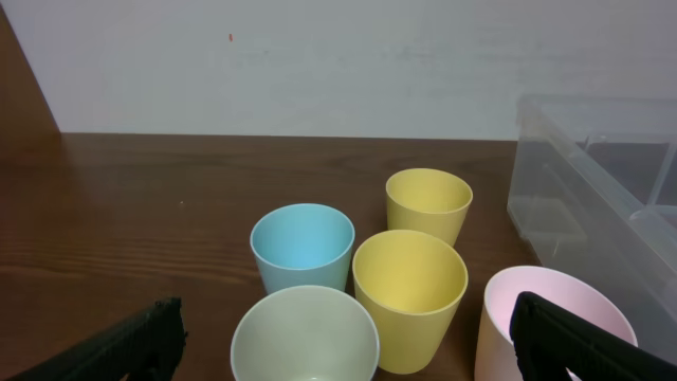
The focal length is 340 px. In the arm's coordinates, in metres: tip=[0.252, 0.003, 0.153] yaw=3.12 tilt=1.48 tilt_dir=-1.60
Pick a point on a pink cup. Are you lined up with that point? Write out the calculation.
Pink cup: pixel (542, 280)
Where the gripper would land, going straight down: below the image
Offset right in the image: about 0.137 m
Offset up in the image: about 0.098 m
Image right, in the arm's axes = (cos(yaw), sin(yaw)) = (cos(3.12), sin(3.12)) = (-1.000, 0.022)
Image up, in the arm's axes = (-sin(yaw), cos(yaw)) = (-0.022, -1.000)
Move = offset right * image right + offset up * image up = 0.137 * (-1.000, 0.022) + 0.098 * (-0.022, -1.000) = (-0.139, -0.095) m
Goal = tip + move = (0.252, 0.003) + (-0.139, -0.095) = (0.113, -0.092) m
Distance to move = sqrt((-0.139)^2 + (-0.095)^2) = 0.168 m
Lined up (within 0.02 m)? 0.168 >= 0.02, so no
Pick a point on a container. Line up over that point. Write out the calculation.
Container: pixel (593, 196)
Where the gripper would land, going straight down: below the image
Offset right in the image: about 0.169 m
Offset up in the image: about 0.126 m
Image right, in the arm's axes = (cos(yaw), sin(yaw)) = (cos(3.12), sin(3.12)) = (-1.000, 0.022)
Image up, in the arm's axes = (-sin(yaw), cos(yaw)) = (-0.022, -1.000)
Move = offset right * image right + offset up * image up = 0.169 * (-1.000, 0.022) + 0.126 * (-0.022, -1.000) = (-0.172, -0.122) m
Goal = tip + move = (0.252, 0.003) + (-0.172, -0.122) = (0.080, -0.119) m
Distance to move = sqrt((-0.172)^2 + (-0.122)^2) = 0.211 m
Lined up to begin with (within 0.02 m)? 0.211 >= 0.02, so no
